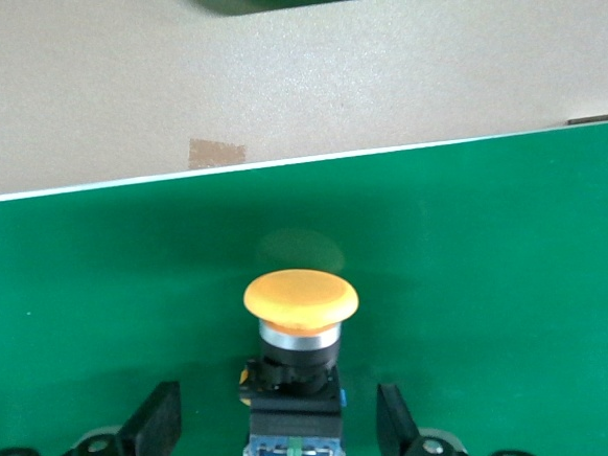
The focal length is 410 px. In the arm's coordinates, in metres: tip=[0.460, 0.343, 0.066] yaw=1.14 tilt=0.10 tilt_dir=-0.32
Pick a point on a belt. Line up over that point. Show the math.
Belt: pixel (515, 260)
Where the gripper would land: (282, 400)
Offset right in the image ≈ 0.092 m
Offset up in the image ≈ 0.056 m
Image right, in the arm's axes = (cos(yaw), sin(yaw)) = (cos(1.14), sin(1.14)) = (0.418, 0.909)
Image up, in the arm's axes = (-sin(yaw), cos(yaw)) = (-0.909, 0.418)
Move = offset right · image right + offset up · image up = 0.092 · (0.418, 0.909) + 0.056 · (-0.909, 0.418) = (-0.012, 0.107) m
Goal = tip + move = (0.460, 0.343) + (-0.012, 0.107) = (0.448, 0.450) m
Length of the move = √((-0.012)² + 0.107²) = 0.108 m
Lined up before moving (within 0.02 m)? 0.108 ≥ 0.02, so no
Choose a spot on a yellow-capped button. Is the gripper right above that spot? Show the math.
Yellow-capped button: pixel (300, 299)
Where the gripper would land: (282, 400)
Offset right in the image ≈ 0.008 m
Offset up in the image ≈ 0.050 m
Image right, in the arm's axes = (cos(yaw), sin(yaw)) = (cos(1.14), sin(1.14)) = (0.418, 0.909)
Image up, in the arm's axes = (-sin(yaw), cos(yaw)) = (-0.909, 0.418)
Move = offset right · image right + offset up · image up = 0.008 · (0.418, 0.909) + 0.050 · (-0.909, 0.418) = (-0.042, 0.028) m
Goal = tip + move = (0.460, 0.343) + (-0.042, 0.028) = (0.418, 0.371) m
Length of the move = √((-0.042)² + 0.028²) = 0.050 m
Lined up (within 0.02 m)? 0.050 ≥ 0.02, so no
